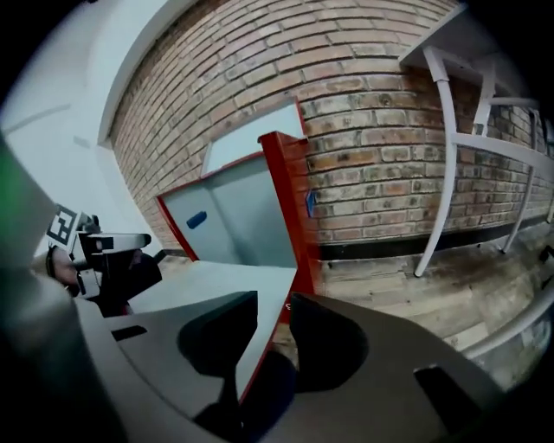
* **the spot at pixel (335, 125) z distance from camera:** 317 mm
* **camera-to-spot at pixel (200, 182) distance:** 367 mm
* **the spot at pixel (257, 237) ↔ the spot at pixel (335, 125) distance:** 438 mm
* **measured depth of the spot at pixel (330, 223):** 501 mm
* **the spot at pixel (338, 148) distance to camera:** 352 mm
